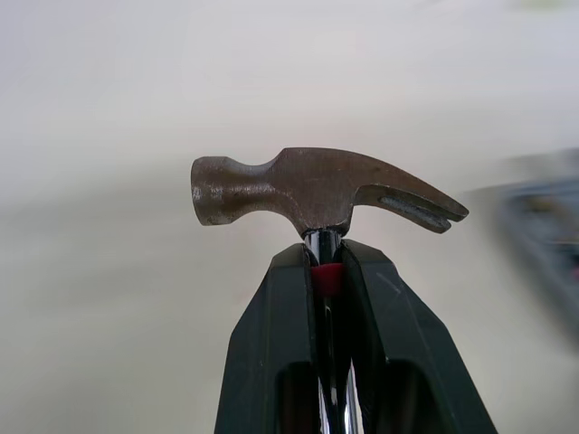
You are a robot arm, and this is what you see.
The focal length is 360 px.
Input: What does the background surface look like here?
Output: A plain, whitish, blurry surface
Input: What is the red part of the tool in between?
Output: The dark gripper jaws
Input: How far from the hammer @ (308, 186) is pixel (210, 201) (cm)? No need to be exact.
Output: 3 centimetres
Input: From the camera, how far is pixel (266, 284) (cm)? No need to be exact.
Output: 8 centimetres
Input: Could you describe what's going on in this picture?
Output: A dark gripper is holding a claw hammer by its shaft, with the worn brownish metal head sticking out past the jaws. Behind it is a pale, out-of-focus surface. A blurry grayish-blue object is partly visible at the right edge.
